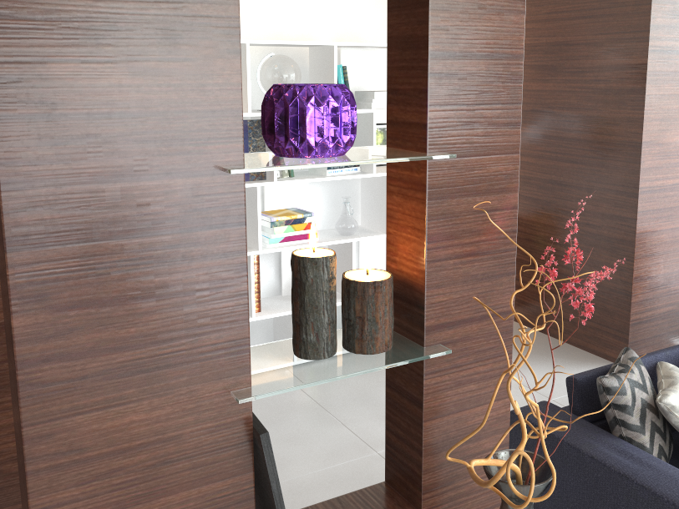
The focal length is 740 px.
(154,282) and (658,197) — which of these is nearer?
(154,282)

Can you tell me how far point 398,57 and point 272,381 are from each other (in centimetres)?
50

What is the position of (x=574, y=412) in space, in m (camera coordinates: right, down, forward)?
(0.83, 0.56, 2.60)

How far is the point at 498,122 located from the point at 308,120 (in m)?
0.31

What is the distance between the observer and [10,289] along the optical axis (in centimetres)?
81

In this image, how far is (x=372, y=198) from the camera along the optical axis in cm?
433

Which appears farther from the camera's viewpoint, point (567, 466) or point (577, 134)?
point (577, 134)

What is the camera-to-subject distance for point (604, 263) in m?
4.23

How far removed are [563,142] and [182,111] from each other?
12.7ft

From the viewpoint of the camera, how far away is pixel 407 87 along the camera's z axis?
1060 millimetres

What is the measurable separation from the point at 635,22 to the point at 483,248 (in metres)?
3.25

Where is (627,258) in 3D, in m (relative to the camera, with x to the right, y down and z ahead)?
(1.61, 0.02, 4.08)

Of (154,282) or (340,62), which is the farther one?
(340,62)

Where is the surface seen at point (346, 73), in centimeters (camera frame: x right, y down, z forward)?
(4, -99, 400)

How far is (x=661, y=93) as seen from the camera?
388cm

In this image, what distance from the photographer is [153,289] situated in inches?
35.0

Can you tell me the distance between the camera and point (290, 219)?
397 cm

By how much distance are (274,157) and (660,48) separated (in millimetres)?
3463

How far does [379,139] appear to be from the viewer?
4419mm

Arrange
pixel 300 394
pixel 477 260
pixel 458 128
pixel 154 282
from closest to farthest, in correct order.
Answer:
pixel 154 282
pixel 458 128
pixel 477 260
pixel 300 394

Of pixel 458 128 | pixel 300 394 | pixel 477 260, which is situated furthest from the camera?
pixel 300 394

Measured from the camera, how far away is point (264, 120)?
3.30 feet

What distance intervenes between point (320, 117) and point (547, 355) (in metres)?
3.74
